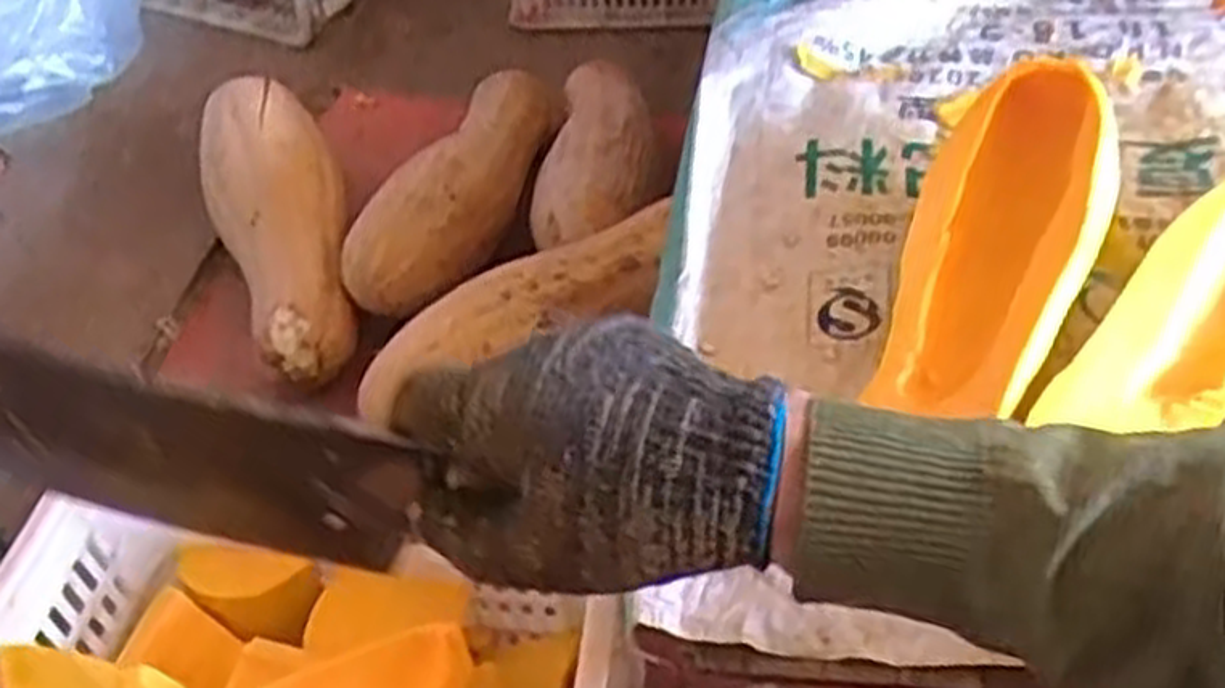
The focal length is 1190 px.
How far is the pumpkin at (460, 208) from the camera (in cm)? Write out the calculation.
Opposite edges: (552, 101), (355, 304)
Physical span ≈ 28.5 cm
Span in pixels = sqrt((552 - 355)^2 + (304 - 101)^2) = 283 px
Distance = focal length * physical span / span in pixels = 1190 * 28.5 / 283 = 119.8 cm
